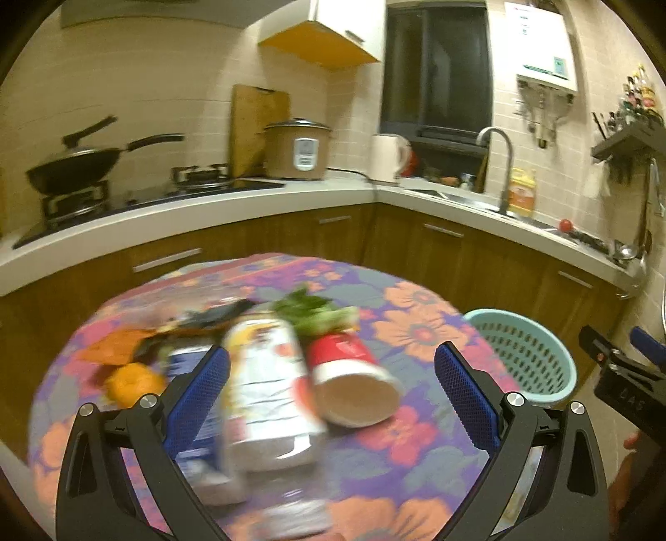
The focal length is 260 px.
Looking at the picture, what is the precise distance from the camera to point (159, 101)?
644 millimetres

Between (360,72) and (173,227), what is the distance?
136.9 cm

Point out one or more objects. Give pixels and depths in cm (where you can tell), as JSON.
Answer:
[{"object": "blue-and-white carton", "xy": [208, 454], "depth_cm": 14.5}, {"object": "flowered cloth", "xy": [416, 328], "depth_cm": 32.2}, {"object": "orange peel", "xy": [133, 384], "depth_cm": 15.7}, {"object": "clear plastic bottle", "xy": [271, 395]}, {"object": "red paper cup", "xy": [354, 382], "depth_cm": 16.8}, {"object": "basket", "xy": [524, 357], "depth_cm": 44.6}]

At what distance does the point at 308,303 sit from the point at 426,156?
143.2 centimetres

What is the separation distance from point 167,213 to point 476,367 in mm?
534

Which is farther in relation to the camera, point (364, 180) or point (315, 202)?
point (364, 180)

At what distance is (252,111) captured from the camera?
95.1 centimetres

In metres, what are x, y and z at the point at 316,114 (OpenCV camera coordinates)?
(-0.097, -0.930, 1.268)

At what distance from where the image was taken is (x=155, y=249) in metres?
0.395

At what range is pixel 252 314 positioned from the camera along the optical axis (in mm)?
218

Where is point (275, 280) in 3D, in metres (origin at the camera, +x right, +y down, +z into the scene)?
(-0.094, 0.008, 0.413)

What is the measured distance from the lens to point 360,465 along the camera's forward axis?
0.519 feet

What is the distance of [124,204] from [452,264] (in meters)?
0.971

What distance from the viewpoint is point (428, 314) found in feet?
1.158

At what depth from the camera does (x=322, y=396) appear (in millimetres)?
164

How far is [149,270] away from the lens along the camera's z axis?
395 mm

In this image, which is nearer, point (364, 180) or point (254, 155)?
point (254, 155)

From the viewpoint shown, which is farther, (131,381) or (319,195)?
(319,195)
